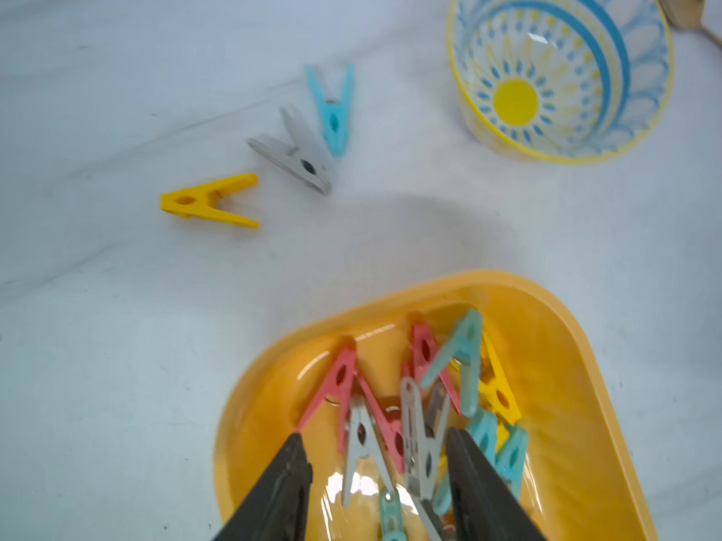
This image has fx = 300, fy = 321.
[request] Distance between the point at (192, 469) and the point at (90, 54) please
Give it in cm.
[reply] Roughly 24.2 cm
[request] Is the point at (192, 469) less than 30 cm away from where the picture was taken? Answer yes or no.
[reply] Yes
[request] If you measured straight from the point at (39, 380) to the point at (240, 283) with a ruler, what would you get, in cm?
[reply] Roughly 12.1 cm
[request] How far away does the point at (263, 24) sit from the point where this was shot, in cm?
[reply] Roughly 19.7 cm
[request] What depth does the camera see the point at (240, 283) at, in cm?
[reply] Roughly 18.4 cm
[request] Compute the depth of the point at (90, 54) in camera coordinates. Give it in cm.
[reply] Roughly 19.0 cm
